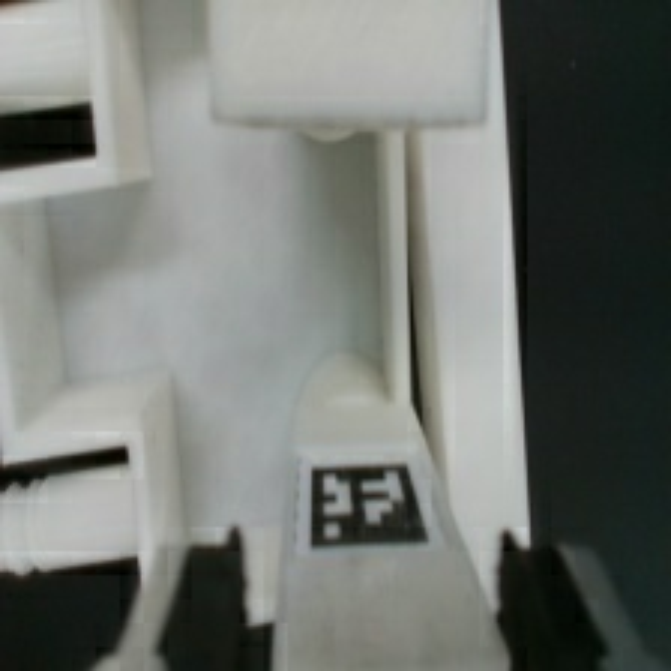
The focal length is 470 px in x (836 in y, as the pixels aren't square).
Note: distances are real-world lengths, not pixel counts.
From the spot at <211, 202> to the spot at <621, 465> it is 139 millimetres.
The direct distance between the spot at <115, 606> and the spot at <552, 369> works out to 146 millimetres.
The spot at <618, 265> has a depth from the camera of 148 millimetres.
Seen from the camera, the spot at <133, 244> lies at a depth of 138 millimetres.
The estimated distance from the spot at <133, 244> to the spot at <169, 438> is 33 millimetres.
